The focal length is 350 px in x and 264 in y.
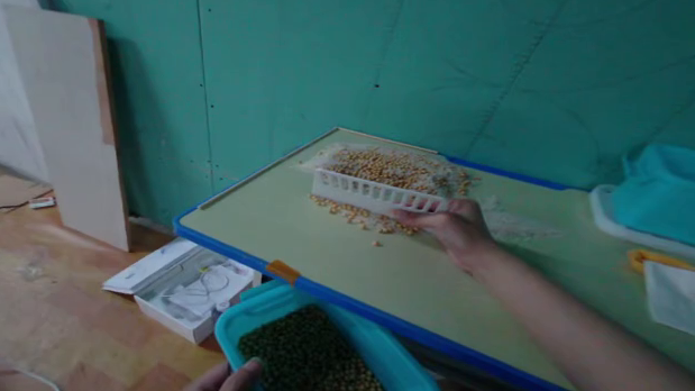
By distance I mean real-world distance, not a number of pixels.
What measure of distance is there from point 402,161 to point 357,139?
11.6cm

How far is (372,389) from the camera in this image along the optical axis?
38.6 cm

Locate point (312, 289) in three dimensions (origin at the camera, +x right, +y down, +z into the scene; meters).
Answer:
(-0.036, 0.124, 0.345)

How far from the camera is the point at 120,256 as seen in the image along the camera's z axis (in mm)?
1191

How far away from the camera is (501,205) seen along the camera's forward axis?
0.543 meters

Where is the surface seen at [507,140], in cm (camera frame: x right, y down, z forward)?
(26.0, -12.1, 63.1)

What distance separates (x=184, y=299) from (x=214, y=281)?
0.108 m

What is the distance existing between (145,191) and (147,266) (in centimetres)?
37.6

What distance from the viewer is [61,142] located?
0.977 metres

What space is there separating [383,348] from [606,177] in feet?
1.700

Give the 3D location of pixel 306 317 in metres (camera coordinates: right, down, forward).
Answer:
(-0.052, 0.200, 0.427)

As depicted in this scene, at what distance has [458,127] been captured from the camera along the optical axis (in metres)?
0.648

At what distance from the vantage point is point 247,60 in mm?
698

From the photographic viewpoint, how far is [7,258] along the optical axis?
1082 mm

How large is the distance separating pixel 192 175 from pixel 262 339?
799 mm

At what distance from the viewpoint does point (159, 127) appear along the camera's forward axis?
94.5cm

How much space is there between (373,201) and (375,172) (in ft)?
0.523

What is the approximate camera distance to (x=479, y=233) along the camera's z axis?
35.6 centimetres
